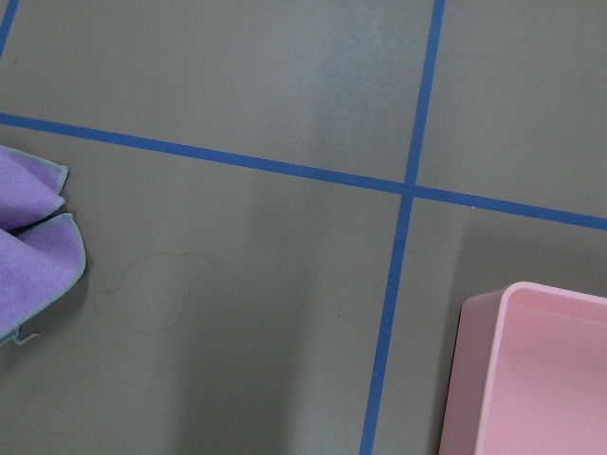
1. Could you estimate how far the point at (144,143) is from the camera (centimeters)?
It's 39.5 centimeters away.
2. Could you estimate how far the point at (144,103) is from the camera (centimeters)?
It's 40.1 centimeters away.
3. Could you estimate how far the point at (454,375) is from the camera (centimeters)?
It's 34.3 centimeters away.
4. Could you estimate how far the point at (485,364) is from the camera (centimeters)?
It's 27.1 centimeters away.
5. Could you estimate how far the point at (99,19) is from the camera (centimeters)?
It's 41.5 centimeters away.
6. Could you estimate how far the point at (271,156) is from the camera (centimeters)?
It's 39.0 centimeters away.
